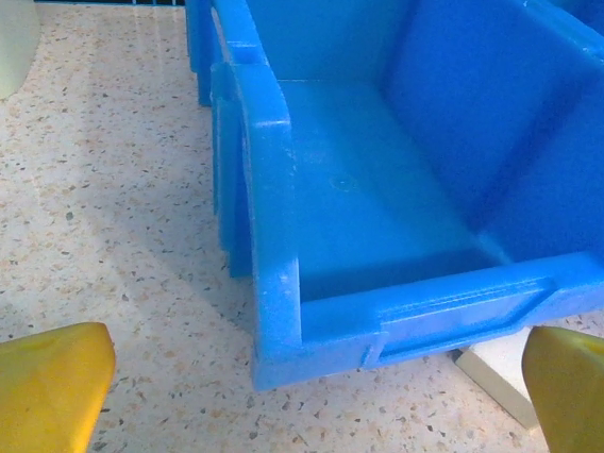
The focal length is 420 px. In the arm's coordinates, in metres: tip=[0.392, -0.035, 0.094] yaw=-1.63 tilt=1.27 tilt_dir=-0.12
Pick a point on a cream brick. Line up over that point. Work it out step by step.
Cream brick: pixel (497, 381)
Going straight down, the gripper lands at: (278, 450)
Offset right in the picture ≈ 0.089 m
Offset up in the picture ≈ 0.027 m
Picture right, in the arm's axes = (cos(yaw), sin(yaw)) = (cos(-1.63), sin(-1.63)) = (-0.059, -0.998)
Picture up, in the arm's axes = (-sin(yaw), cos(yaw)) = (0.998, -0.059)
Move = offset right × picture right + offset up × picture up = 0.089 × (-0.059, -0.998) + 0.027 × (0.998, -0.059) = (0.022, -0.090) m
Target = tip + move = (0.392, -0.035) + (0.022, -0.090) = (0.414, -0.125) m
Distance to move = √(0.022² + (-0.090)²) = 0.093 m
Already lined up (within 0.02 m)? 0.093 ≥ 0.02, so no
